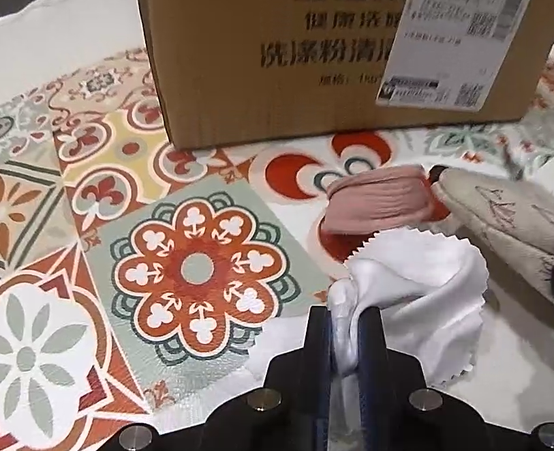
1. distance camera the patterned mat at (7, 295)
17.2cm.
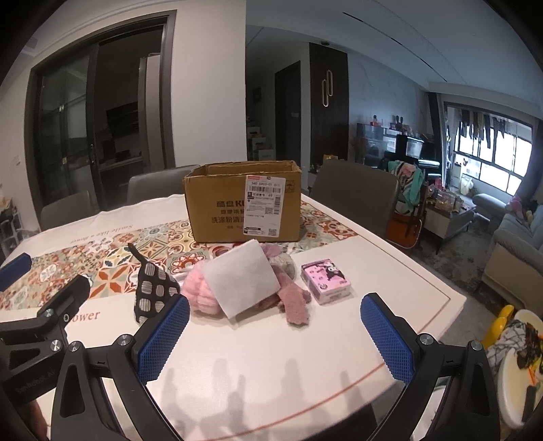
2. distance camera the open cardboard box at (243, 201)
39.5cm.
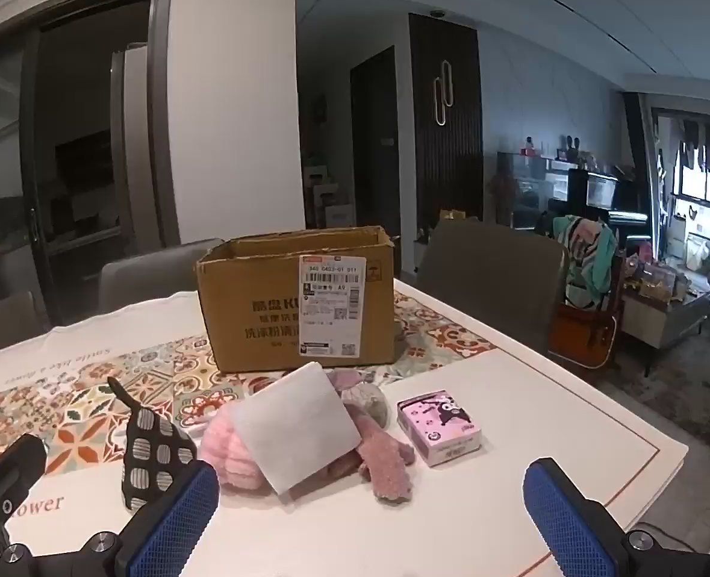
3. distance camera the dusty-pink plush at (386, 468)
25.5cm.
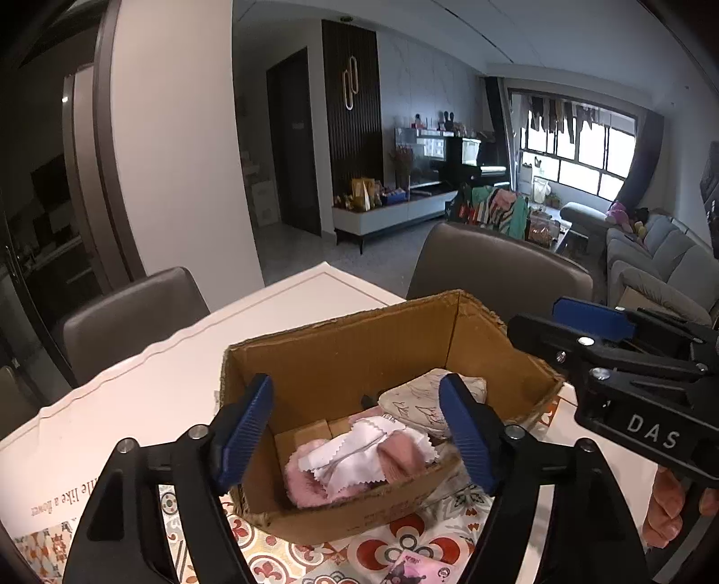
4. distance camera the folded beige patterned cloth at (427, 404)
21.1cm.
